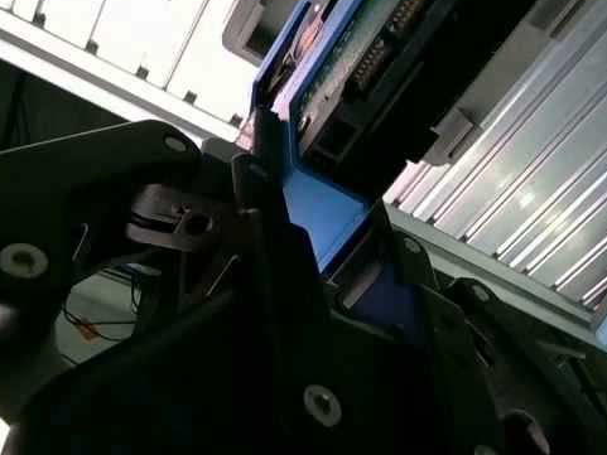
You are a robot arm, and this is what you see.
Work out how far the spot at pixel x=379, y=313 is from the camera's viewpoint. around 11.3 cm
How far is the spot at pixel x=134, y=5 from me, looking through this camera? around 33.5 cm
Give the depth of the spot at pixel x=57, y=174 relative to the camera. around 8.3 cm
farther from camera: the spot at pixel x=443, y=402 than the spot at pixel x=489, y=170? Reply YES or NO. NO
